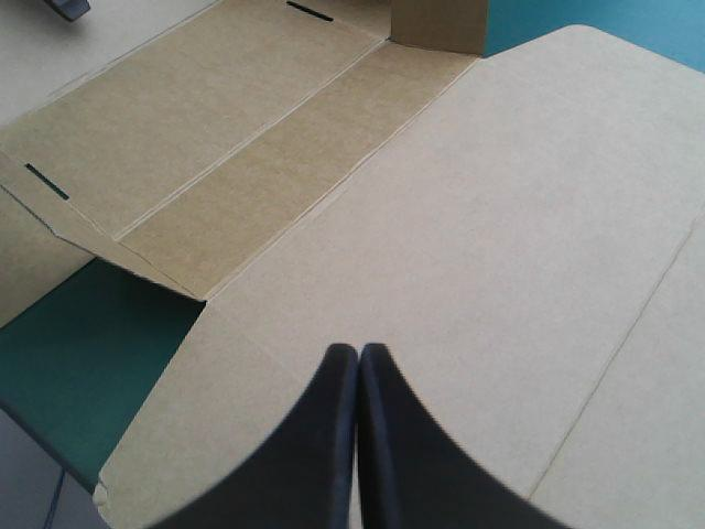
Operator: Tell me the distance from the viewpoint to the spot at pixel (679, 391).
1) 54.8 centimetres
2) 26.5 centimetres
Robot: 2
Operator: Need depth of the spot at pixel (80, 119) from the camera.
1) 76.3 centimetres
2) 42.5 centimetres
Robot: 2
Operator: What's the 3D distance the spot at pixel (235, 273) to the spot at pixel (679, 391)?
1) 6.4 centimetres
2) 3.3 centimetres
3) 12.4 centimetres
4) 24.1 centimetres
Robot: 4
